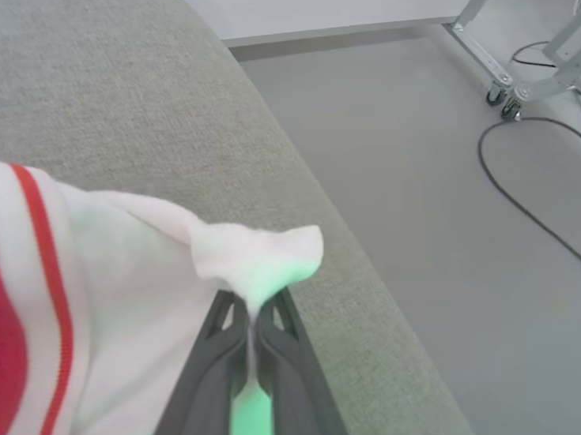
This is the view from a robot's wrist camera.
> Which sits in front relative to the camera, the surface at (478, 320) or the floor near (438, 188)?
The surface at (478, 320).
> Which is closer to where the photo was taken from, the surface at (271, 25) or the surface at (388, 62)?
The surface at (271, 25).
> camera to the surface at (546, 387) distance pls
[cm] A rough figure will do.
Approximately 59 centimeters.
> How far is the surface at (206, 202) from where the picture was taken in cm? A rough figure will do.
Approximately 17 centimeters.
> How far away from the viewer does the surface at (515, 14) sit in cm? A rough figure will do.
Approximately 125 centimeters.
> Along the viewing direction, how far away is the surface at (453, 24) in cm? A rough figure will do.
Approximately 102 centimeters.
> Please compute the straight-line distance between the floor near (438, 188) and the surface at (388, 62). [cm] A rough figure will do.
Approximately 38 centimeters.
